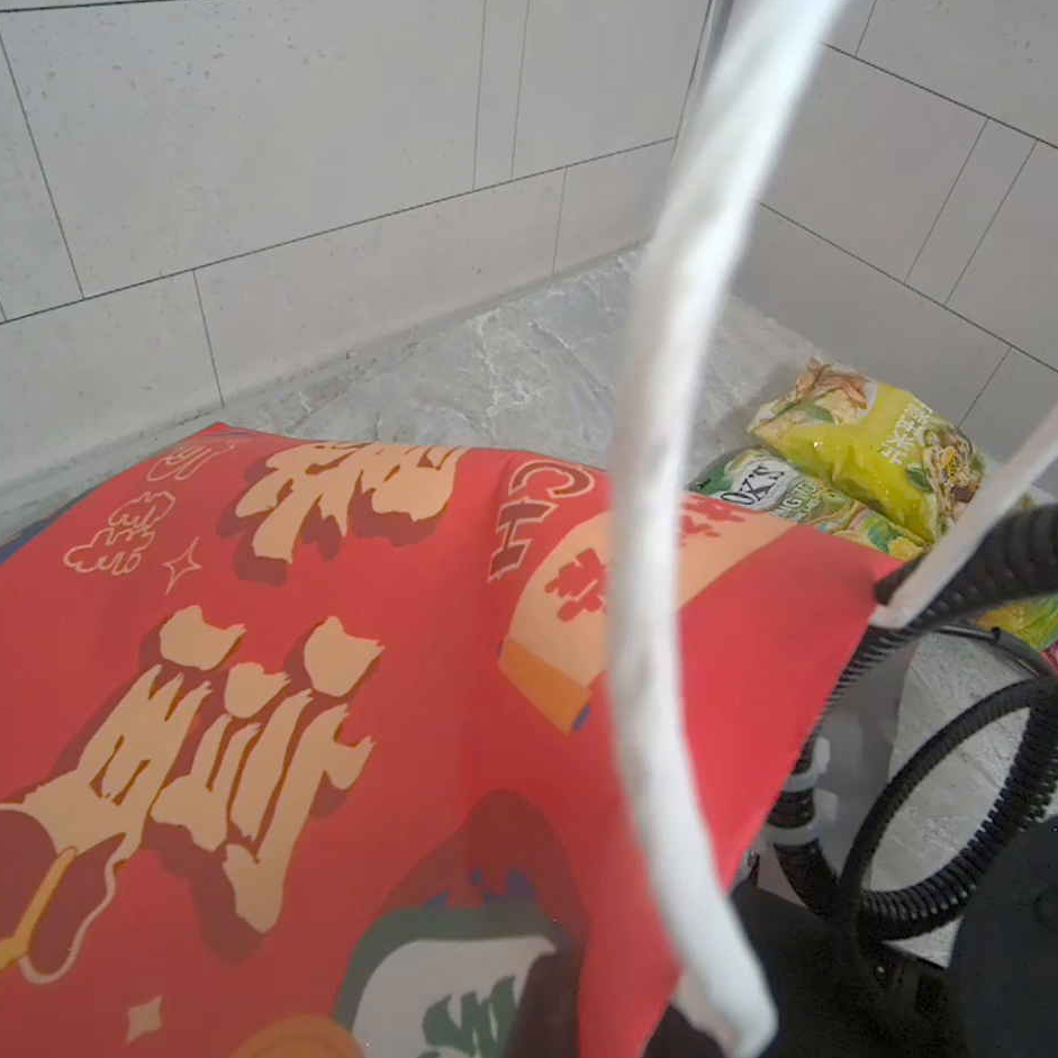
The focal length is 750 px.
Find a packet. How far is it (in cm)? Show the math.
Location: (751, 481)
Edges: (712, 465), (896, 525)
Apparent size = sqrt((896 - 712)^2 + (525 - 465)^2) = 194 px
Actual size ≈ 12.1 cm
Distance from the camera = focal length * actual size / apparent size = 750 * 12.1 / 194 = 46.8 cm
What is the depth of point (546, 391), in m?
0.544
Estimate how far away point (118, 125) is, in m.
0.371
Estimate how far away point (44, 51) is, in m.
0.334
